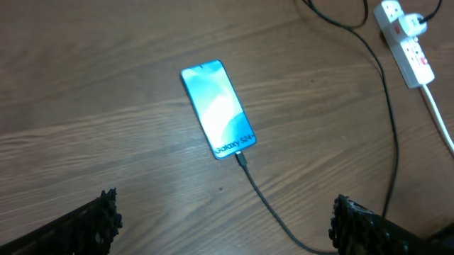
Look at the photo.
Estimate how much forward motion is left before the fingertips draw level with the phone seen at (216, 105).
28.6 centimetres or so.
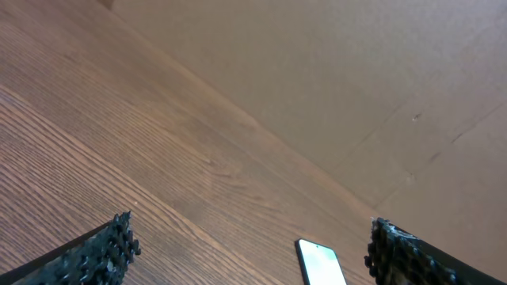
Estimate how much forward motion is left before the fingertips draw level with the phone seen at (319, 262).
17.9 centimetres or so.
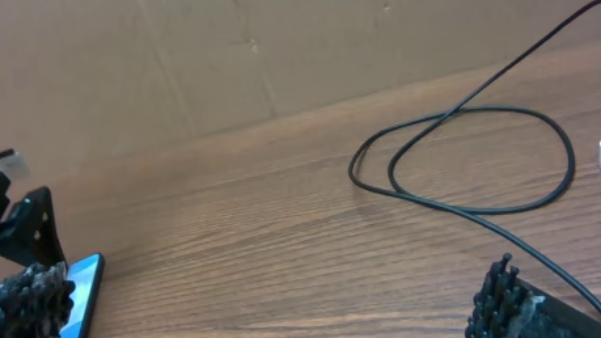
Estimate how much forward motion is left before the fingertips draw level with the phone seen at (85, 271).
27.4 centimetres or so.
